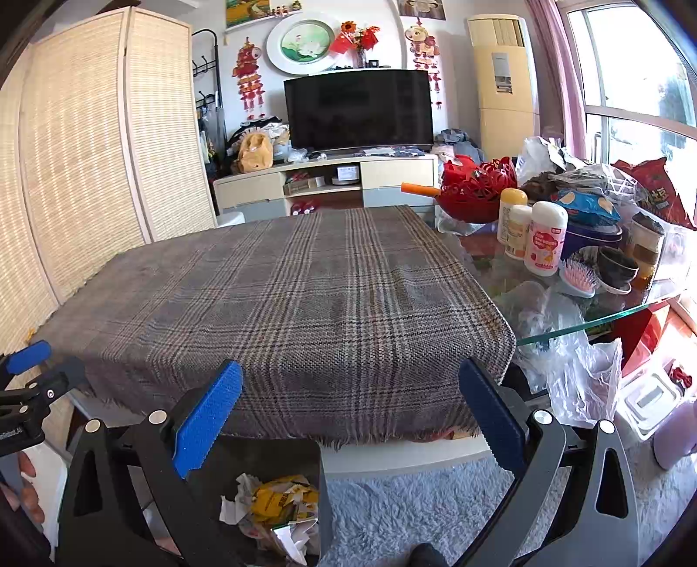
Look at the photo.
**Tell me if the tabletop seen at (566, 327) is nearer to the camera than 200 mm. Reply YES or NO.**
NO

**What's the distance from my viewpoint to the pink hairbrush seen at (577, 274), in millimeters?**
Its depth is about 292 mm.

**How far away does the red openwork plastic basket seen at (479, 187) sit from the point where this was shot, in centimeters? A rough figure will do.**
The red openwork plastic basket seen at (479, 187) sits about 46 cm away.

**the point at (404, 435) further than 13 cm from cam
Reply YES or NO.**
YES

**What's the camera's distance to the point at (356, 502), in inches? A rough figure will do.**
16 in, roughly.

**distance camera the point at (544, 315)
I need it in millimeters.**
I'd estimate 273 mm.

